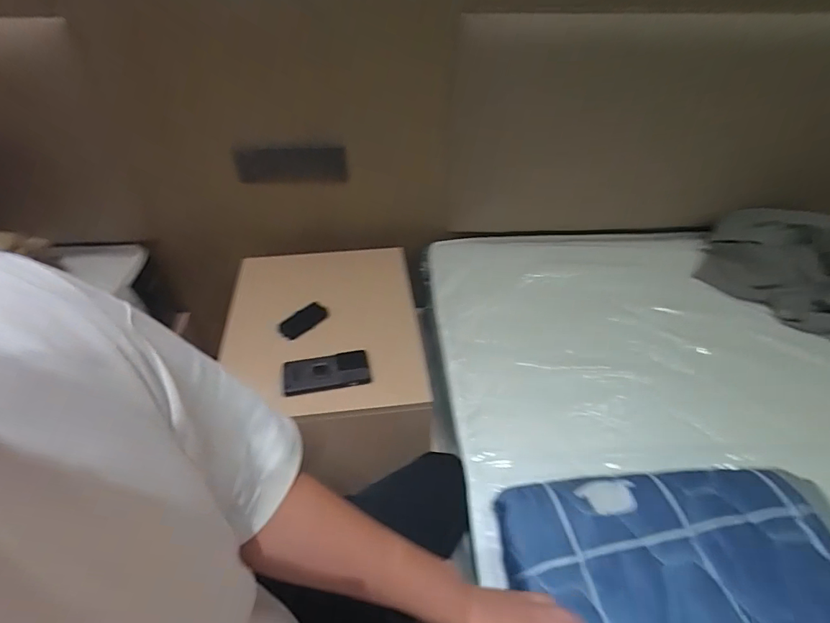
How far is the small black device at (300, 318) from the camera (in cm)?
100.4
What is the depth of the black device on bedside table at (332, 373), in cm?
88.6
